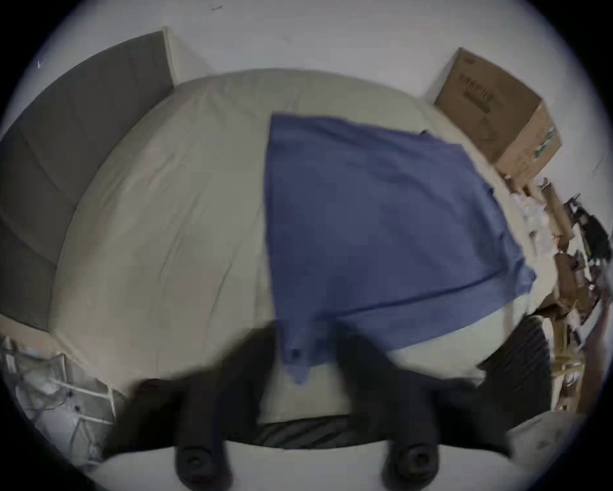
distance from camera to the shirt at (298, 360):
0.17 m.
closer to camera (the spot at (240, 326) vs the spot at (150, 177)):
The spot at (240, 326).
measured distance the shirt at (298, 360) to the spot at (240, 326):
0.07 m.
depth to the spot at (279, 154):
0.28 m.
